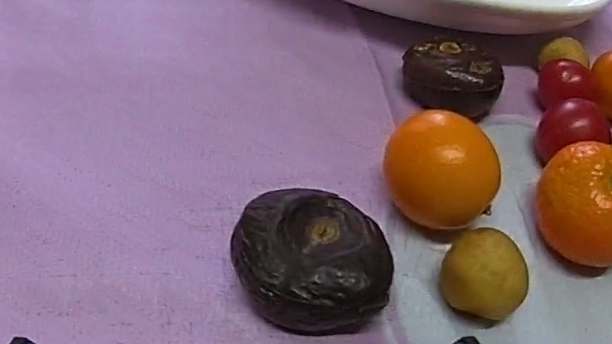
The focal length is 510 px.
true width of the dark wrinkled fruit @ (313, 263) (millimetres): 44
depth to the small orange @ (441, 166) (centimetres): 14
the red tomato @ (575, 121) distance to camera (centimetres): 16
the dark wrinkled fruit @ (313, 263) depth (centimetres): 13
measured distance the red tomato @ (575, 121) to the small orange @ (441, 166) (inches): 3
